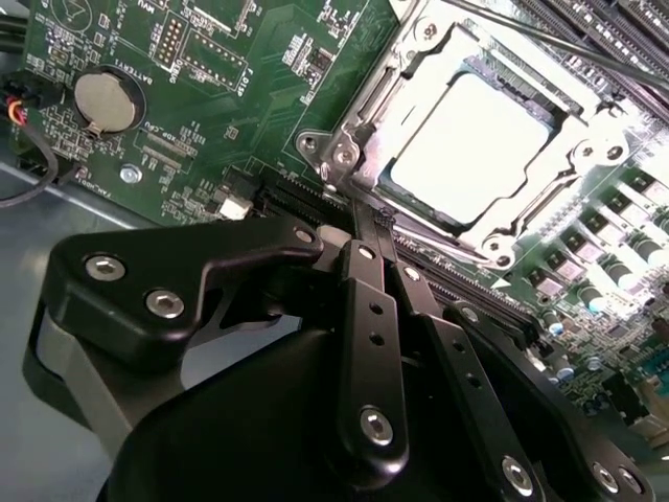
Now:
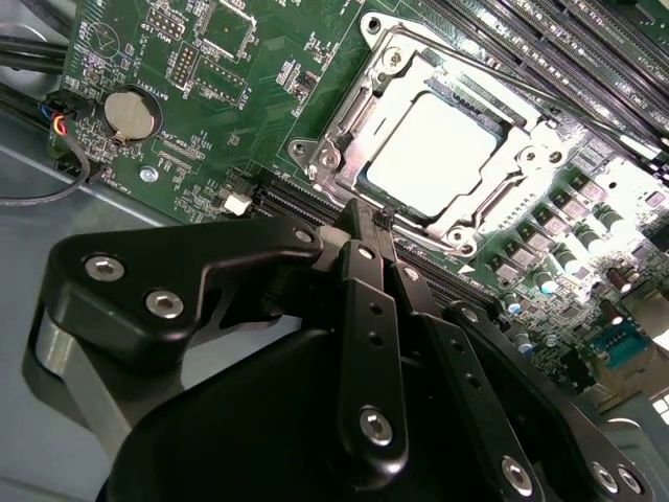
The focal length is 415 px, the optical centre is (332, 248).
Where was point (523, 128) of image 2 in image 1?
[579, 117]
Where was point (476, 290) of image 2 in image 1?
[510, 307]
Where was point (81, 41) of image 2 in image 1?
[43, 10]
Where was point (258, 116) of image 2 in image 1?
[261, 104]
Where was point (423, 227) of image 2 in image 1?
[455, 236]
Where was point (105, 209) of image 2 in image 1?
[79, 215]
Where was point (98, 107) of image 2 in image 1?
[68, 92]
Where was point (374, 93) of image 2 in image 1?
[402, 75]
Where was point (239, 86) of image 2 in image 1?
[238, 66]
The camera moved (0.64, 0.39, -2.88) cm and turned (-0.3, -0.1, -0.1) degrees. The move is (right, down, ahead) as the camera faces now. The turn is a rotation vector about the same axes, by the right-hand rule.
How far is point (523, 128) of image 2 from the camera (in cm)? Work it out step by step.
In image 1: (579, 117)
Lens distortion: small
Without the rotation = (579, 117) rotated by (0.3, 0.1, 0.1) degrees = (581, 115)
Shift in x = 581 − 523 = 58 px
Pixels from centre = 581 − 332 = 249 px
Depth = (focal length × move right − pixels from centre × move ahead) / shift = (415 × 0.64 − 249 × (-2.88)) / 58 = (265.6 − (-717.12)) / 58 = 982.72 / 58 = 16.9 cm
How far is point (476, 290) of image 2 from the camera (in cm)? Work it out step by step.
In image 1: (510, 307)
Lens distortion: small
Without the rotation = (510, 307) rotated by (0.3, 0.1, 0.1) degrees = (511, 305)
Shift in x = 511 − 476 = 35 px
Pixels from centre = 511 − 332 = 179 px
Depth = (focal length × move right − pixels from centre × move ahead) / shift = (415 × 0.64 − 179 × (-2.88)) / 35 = (265.6 − (-515.52)) / 35 = 781.12 / 35 = 22.3 cm
